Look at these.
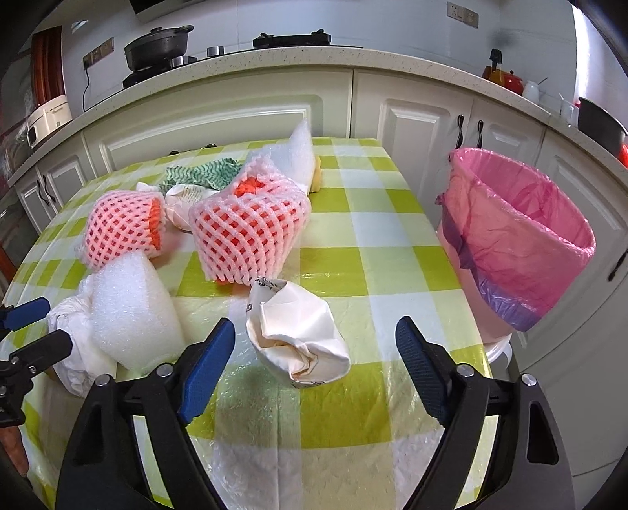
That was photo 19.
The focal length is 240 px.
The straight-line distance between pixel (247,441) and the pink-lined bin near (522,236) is 27.4 cm.
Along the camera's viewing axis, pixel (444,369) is 7.2 cm out.
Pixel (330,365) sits 9.7 cm from the camera.
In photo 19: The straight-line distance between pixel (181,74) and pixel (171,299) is 45.1 cm.
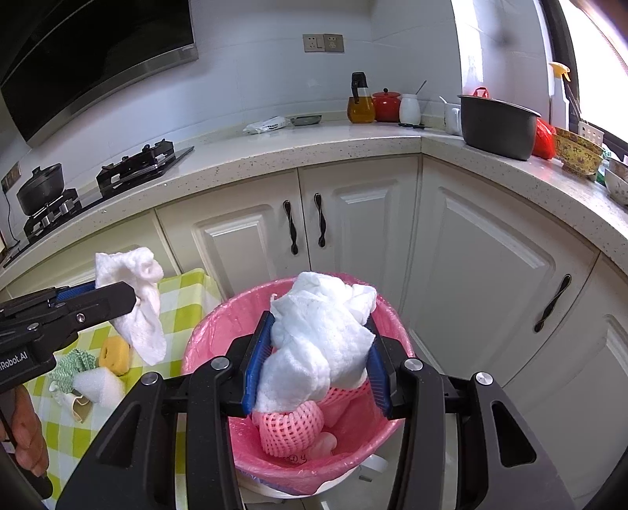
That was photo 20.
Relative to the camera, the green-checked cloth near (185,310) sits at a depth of 37.6 cm.
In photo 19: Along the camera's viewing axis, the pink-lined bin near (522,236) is 16.2 cm out.
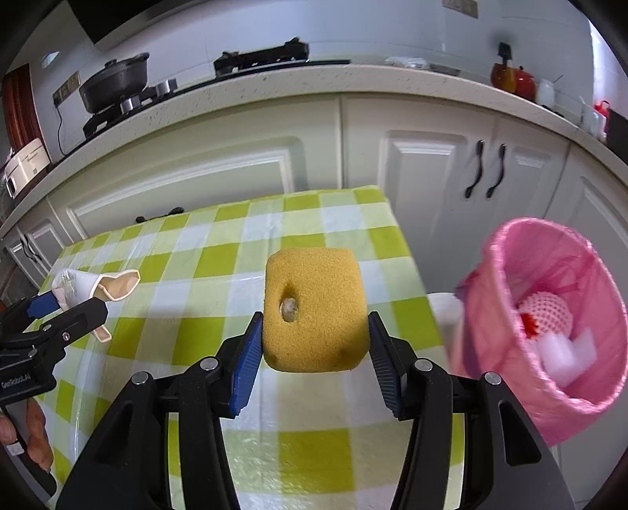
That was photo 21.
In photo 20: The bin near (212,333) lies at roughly 26.0 cm from the camera.
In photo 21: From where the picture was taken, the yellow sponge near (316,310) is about 11.5 cm away.
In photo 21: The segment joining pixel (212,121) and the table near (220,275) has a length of 23.0 cm.
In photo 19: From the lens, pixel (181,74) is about 32.4 cm away.
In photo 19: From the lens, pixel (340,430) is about 12.2 cm away.
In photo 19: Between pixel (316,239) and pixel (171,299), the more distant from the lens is pixel (316,239).
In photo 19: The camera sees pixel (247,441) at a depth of 11.5 cm.
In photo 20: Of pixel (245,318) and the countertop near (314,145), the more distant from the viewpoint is the countertop near (314,145).
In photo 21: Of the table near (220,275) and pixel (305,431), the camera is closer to pixel (305,431).
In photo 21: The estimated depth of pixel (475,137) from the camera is 32.7 cm.
